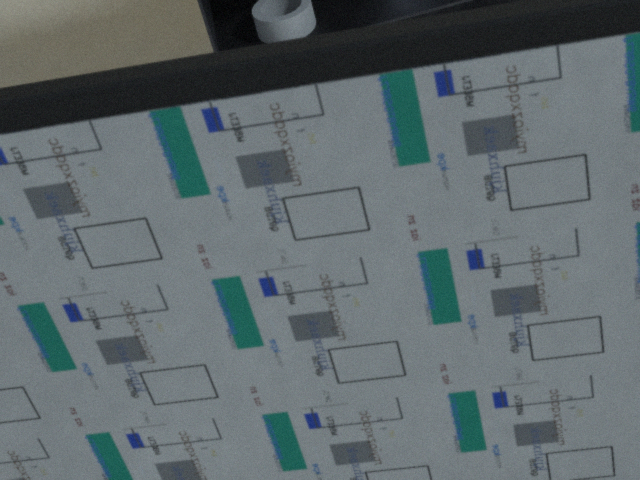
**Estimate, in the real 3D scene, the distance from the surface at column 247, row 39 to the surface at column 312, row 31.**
0.123 meters

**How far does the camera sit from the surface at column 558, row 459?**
0.378 meters

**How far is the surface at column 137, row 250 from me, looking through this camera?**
0.326 meters

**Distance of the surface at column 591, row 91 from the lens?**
0.287 meters

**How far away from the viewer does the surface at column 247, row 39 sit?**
2.203 meters

